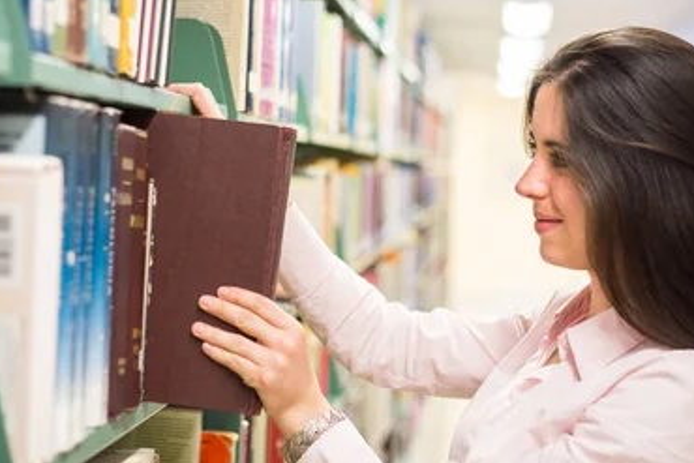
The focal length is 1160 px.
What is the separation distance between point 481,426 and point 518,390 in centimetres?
8

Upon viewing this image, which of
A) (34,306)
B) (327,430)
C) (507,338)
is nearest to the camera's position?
(34,306)

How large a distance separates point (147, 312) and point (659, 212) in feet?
2.36

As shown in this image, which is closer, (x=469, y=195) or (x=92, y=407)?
(x=92, y=407)

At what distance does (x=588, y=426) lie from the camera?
5.17 ft

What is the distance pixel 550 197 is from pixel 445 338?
1.57 feet

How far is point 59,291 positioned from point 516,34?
24.5ft

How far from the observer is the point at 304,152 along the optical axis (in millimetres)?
3587

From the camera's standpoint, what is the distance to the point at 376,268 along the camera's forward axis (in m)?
4.54

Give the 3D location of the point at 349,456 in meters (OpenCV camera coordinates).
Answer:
(0.00, 0.31, 1.61)

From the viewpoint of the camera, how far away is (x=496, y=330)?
6.96 ft

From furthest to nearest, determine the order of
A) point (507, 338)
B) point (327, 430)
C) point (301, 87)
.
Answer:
point (301, 87)
point (507, 338)
point (327, 430)

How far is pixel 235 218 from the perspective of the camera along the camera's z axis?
141 cm

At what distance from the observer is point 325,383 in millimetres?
3324

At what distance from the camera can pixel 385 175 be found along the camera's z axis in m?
4.89

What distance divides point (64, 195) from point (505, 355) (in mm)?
1160

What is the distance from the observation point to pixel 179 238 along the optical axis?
1.40 m

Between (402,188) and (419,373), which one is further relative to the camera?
(402,188)

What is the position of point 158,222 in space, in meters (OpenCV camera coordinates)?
(-0.23, -0.01, 1.39)

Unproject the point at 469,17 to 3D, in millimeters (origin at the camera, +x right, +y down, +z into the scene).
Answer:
(948, -1650, 8880)

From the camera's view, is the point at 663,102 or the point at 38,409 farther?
the point at 663,102

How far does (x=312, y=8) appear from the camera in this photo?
294 centimetres

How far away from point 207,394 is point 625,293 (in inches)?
24.4
